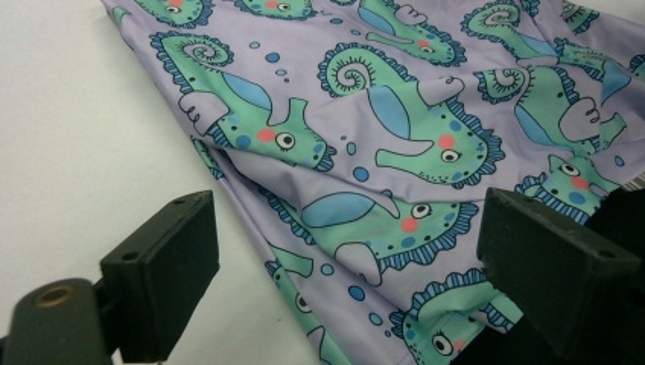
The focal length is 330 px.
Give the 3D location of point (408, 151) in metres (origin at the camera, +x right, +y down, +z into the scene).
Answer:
(0.045, -0.017, 0.175)

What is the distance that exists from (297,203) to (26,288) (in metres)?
0.118

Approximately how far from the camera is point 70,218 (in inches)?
5.95

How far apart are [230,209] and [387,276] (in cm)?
8.0

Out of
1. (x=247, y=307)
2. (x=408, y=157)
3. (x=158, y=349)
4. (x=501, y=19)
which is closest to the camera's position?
(x=158, y=349)

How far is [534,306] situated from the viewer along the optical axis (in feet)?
0.244

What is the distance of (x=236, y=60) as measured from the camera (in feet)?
0.631

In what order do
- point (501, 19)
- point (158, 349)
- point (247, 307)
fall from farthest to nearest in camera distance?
point (501, 19)
point (247, 307)
point (158, 349)

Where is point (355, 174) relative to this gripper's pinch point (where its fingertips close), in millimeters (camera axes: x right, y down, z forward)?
(6, -12, 46)

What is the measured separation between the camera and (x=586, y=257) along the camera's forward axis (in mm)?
61

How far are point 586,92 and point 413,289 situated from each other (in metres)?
0.148

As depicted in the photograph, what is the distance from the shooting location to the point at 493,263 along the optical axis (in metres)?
0.090

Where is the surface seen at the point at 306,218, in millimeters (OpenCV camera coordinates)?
(-7, 16, 155)

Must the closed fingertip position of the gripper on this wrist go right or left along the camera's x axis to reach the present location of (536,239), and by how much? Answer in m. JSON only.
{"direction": "right", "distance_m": 0.038}

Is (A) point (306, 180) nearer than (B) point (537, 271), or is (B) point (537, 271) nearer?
(B) point (537, 271)

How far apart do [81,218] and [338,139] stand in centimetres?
12.6

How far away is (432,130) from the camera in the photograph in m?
0.179

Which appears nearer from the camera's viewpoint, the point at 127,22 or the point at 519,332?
the point at 519,332

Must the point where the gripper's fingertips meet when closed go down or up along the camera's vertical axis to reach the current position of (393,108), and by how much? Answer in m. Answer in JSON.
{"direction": "up", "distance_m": 0.047}

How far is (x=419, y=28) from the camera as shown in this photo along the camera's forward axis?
0.233 m

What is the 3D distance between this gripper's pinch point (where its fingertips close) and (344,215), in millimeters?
42

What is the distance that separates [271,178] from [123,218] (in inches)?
2.83

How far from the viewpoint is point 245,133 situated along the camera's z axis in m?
0.153

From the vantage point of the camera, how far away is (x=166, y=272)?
6.9 cm

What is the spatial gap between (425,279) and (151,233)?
0.106m

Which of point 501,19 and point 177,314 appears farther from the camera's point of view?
point 501,19

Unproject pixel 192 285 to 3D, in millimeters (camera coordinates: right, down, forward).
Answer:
(-32, 25, 80)
